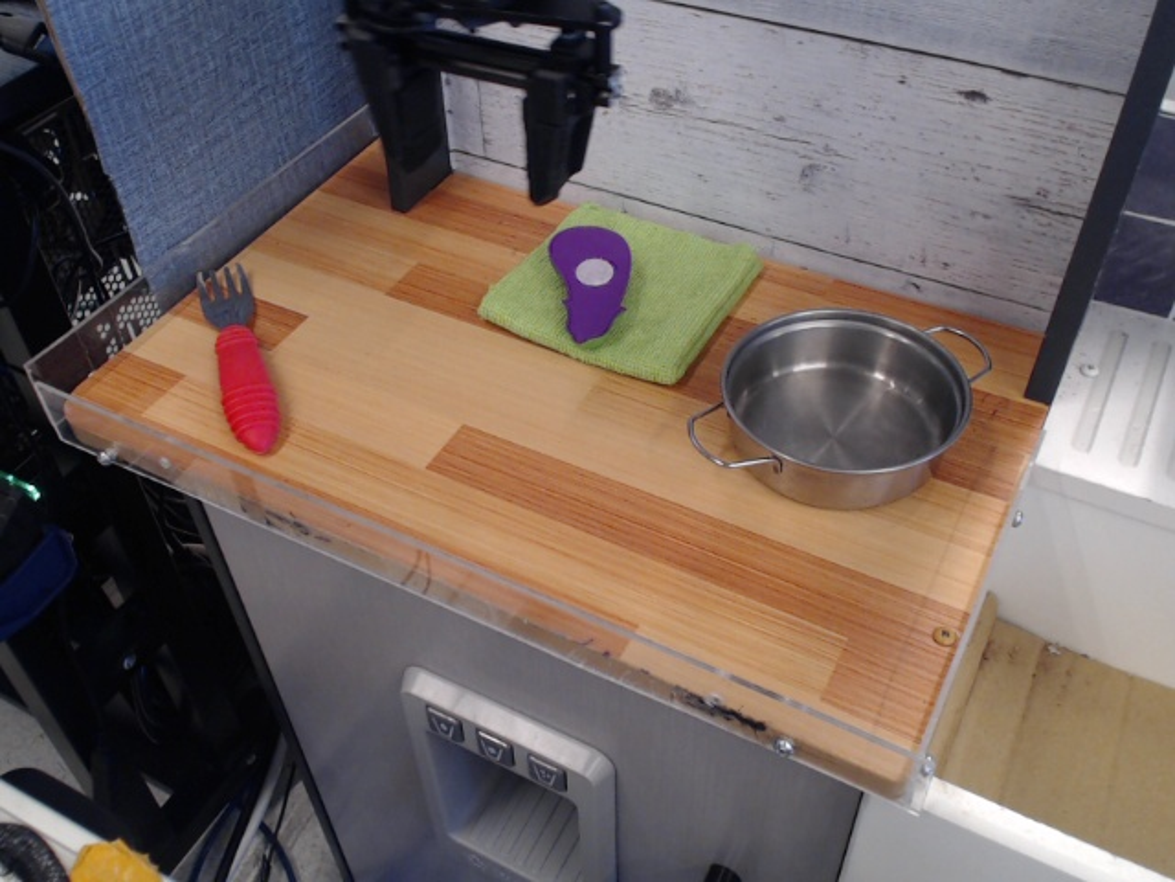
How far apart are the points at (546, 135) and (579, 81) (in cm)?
2.0
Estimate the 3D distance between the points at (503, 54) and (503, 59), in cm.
0.4
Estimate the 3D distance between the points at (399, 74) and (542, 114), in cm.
5.8
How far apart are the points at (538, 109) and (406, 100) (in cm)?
5.9
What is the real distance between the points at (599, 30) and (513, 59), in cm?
3.5
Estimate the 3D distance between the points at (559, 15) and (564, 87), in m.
0.02
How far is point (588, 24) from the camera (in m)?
0.34
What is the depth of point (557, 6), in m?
0.35
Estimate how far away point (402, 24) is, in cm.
38.1
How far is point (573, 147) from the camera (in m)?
0.39
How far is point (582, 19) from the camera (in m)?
0.34
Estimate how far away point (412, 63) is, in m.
0.38
